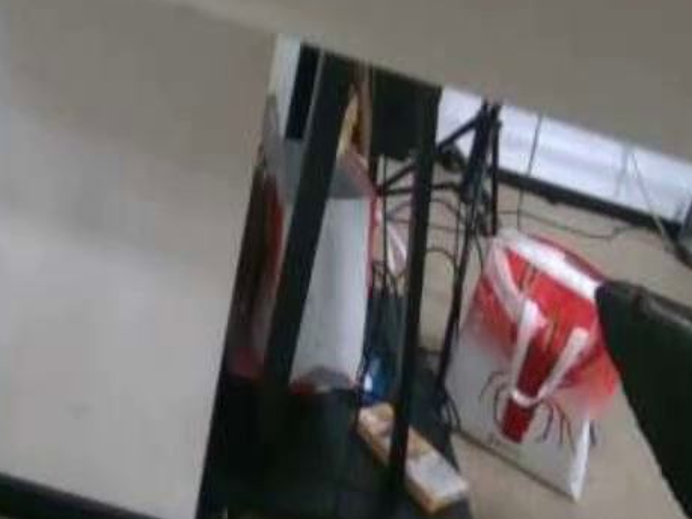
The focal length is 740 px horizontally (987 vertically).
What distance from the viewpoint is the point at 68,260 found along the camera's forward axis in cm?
84.5

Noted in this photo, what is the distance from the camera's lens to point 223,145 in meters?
0.823

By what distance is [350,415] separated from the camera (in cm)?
124.9

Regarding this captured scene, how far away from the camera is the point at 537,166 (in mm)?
3084

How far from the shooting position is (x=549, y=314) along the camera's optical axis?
1389 millimetres

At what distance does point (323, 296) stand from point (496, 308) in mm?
424

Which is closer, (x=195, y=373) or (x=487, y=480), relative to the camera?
(x=195, y=373)

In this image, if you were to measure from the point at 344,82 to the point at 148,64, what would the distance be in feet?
0.804

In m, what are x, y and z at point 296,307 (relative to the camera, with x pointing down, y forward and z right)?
(0.051, 1.019, -0.070)

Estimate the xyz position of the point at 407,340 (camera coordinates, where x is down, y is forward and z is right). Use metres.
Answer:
(0.086, 1.058, 0.083)

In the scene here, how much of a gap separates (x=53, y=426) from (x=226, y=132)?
14.73 inches

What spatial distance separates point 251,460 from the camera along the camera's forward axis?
1078 mm

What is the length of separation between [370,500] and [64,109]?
612mm

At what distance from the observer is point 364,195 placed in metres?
1.152

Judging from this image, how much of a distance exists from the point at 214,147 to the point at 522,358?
768 millimetres

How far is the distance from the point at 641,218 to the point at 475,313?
197.6cm

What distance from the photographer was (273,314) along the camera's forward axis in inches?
40.29

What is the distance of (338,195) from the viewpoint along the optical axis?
1.124 metres

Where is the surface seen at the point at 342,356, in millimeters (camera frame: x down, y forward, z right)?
(116, 1172, -7)
